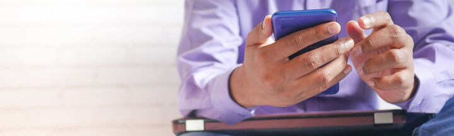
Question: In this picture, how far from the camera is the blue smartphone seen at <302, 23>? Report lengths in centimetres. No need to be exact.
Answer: 109 cm.

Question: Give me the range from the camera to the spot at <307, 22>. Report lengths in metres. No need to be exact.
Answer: 1.09 m.

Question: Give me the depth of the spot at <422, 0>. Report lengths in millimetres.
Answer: 1548 mm.

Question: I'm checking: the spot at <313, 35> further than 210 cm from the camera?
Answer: Nope.

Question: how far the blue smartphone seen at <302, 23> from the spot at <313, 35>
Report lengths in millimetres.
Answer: 31 mm.

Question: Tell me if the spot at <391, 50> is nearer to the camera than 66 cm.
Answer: Nope.

